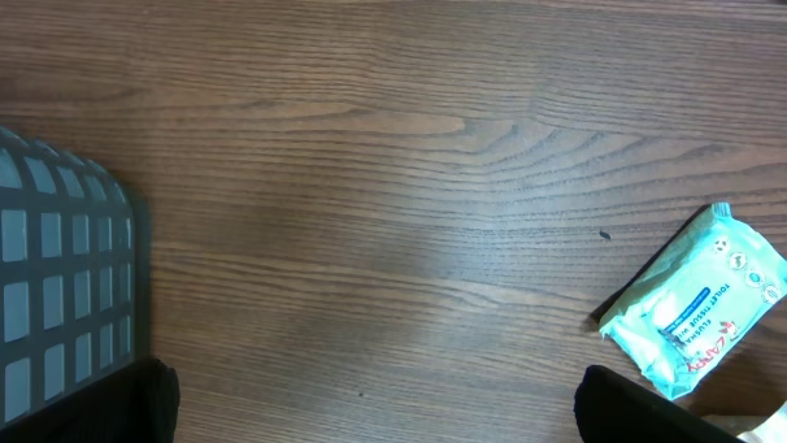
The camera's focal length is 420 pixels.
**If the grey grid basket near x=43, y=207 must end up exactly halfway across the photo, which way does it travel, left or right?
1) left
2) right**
2)

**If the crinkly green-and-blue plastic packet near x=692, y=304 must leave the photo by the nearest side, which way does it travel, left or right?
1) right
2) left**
1)

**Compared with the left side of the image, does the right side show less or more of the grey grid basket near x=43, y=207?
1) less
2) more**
1)

